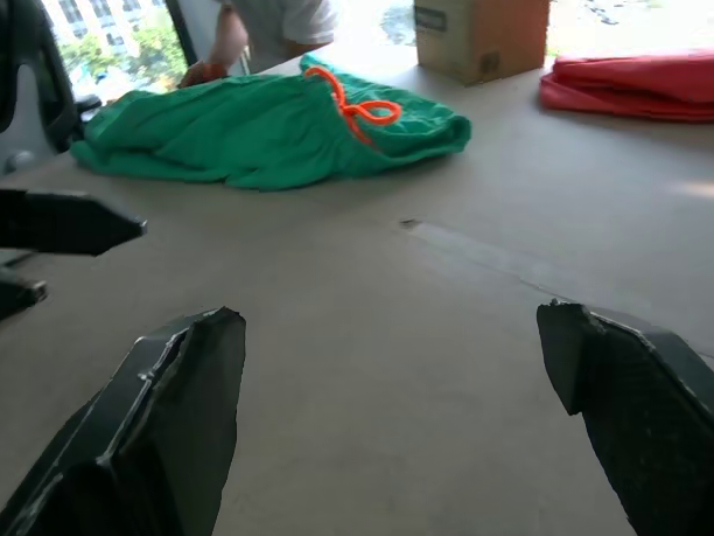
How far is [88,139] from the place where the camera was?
493 mm

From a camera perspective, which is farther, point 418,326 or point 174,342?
point 418,326

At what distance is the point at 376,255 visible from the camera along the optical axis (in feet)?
0.90

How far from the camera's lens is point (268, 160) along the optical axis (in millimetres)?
391

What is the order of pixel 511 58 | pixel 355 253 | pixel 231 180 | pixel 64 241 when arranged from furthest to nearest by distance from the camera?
pixel 511 58 > pixel 231 180 > pixel 355 253 > pixel 64 241

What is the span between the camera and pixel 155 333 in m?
0.08

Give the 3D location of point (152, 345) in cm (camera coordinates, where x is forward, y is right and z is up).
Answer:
(7.3, -3.3, -1.2)

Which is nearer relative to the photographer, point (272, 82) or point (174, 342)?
point (174, 342)

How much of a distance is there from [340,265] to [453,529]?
158mm

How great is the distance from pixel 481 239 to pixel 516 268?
31 millimetres

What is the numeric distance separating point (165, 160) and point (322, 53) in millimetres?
370

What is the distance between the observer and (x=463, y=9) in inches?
18.23

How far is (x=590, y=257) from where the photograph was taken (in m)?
0.24

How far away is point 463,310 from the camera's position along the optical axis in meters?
0.23

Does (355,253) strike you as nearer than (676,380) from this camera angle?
No

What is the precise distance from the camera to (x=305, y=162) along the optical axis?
0.38 m

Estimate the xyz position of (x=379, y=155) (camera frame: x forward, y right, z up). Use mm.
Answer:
(352, 18, 86)

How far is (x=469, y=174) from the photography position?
32.8 centimetres

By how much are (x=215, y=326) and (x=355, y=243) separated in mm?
207

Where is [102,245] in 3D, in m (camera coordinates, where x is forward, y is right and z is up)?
(0.212, -0.120, 0.010)

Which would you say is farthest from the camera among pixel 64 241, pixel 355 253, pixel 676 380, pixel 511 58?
pixel 511 58

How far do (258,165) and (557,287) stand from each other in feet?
0.88

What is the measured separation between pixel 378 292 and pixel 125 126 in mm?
369
